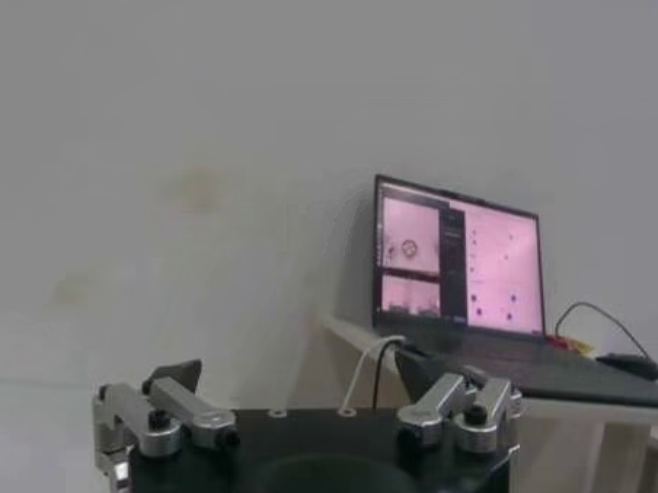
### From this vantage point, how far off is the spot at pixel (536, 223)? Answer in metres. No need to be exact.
0.97

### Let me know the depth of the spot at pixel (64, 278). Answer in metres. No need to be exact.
0.65

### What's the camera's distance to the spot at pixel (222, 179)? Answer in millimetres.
745

